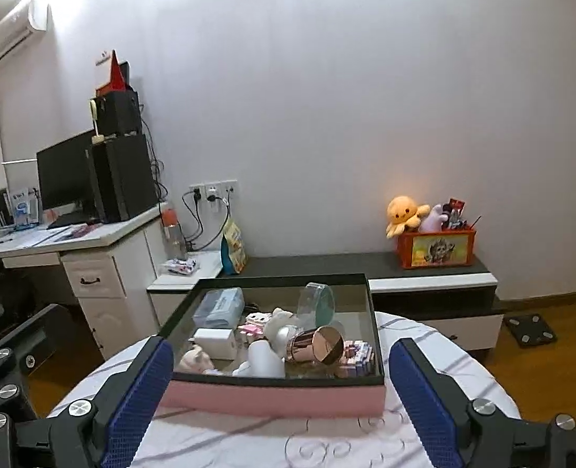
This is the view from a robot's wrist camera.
I'd like the distance from the camera to pixel (496, 203). I need it in meters.
1.3 m

I'd like the distance from the camera to the pale figurine near (278, 322). I need it in meters.
0.4 m

I'd like the distance from the camera to pixel (456, 237). I need it in meters.
1.2 m

I'd like the distance from the camera to pixel (407, 243). I need it in meters.
1.2 m

I'd like the distance from the camera to pixel (247, 26). I need it in meters.
1.2 m

I'd like the distance from the camera to pixel (439, 155). I need it in meters.
1.3 m

Out of pixel (132, 447) and pixel (322, 22), which is closer in?
pixel (132, 447)

Now find how far pixel (456, 237) is from the pale figurine near (278, 322). I need it in meters.
1.1 m

